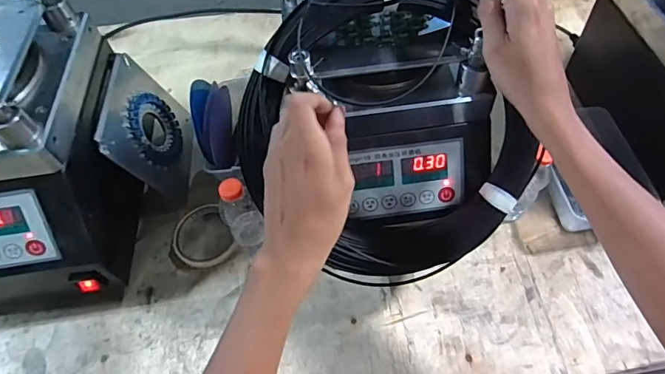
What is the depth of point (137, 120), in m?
0.625
